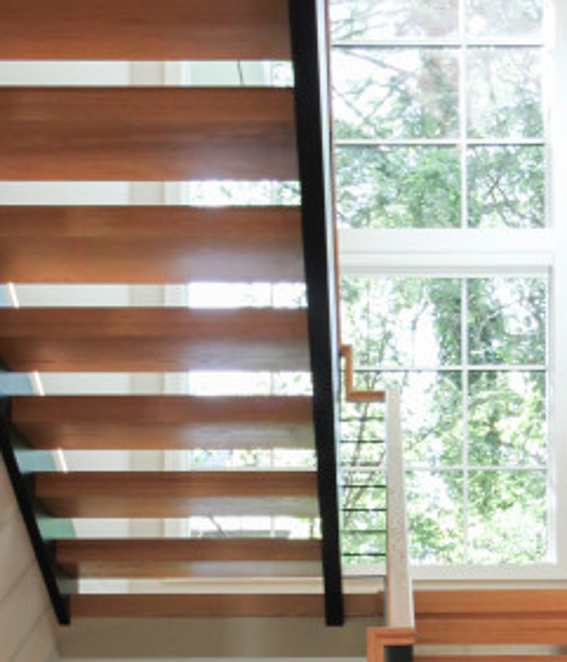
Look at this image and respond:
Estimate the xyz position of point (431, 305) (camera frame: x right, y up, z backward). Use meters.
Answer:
(0.73, 0.13, -8.15)

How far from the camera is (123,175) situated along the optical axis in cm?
482

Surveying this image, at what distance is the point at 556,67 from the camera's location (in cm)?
817

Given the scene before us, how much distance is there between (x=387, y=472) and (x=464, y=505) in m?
2.57

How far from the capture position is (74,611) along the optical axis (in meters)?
6.36

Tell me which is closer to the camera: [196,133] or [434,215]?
[196,133]

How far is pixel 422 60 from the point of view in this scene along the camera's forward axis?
8.43 meters

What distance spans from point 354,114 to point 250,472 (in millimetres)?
3159

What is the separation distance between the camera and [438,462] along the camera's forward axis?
804 centimetres

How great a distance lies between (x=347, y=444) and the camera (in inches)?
280

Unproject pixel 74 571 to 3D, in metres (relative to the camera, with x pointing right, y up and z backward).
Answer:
(-0.80, -0.91, -6.32)

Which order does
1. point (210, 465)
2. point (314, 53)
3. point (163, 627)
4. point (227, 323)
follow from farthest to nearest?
point (210, 465) → point (163, 627) → point (227, 323) → point (314, 53)

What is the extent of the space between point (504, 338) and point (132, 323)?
10.6 ft

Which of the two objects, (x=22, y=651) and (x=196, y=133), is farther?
(x=22, y=651)

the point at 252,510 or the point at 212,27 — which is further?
the point at 252,510

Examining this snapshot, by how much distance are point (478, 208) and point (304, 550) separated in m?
2.74

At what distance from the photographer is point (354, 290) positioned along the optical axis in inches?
323

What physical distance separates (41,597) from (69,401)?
0.96m

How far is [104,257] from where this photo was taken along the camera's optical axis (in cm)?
506

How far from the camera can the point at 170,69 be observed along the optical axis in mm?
8131

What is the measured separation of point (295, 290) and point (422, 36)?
4.67 ft

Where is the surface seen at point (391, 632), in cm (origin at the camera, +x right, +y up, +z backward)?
(23, -65, -352)

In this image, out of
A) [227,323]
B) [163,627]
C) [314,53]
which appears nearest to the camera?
[314,53]
